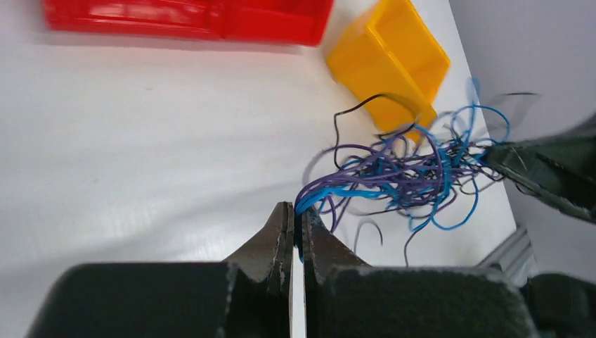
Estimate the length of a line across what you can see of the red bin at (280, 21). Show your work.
True size ≈ 23.0 cm
Edges: (48, 22), (326, 22)
Size in pixels = 326 − 48 = 278 px
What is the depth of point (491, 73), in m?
0.639
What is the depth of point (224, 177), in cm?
26.3
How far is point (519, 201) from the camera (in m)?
0.647
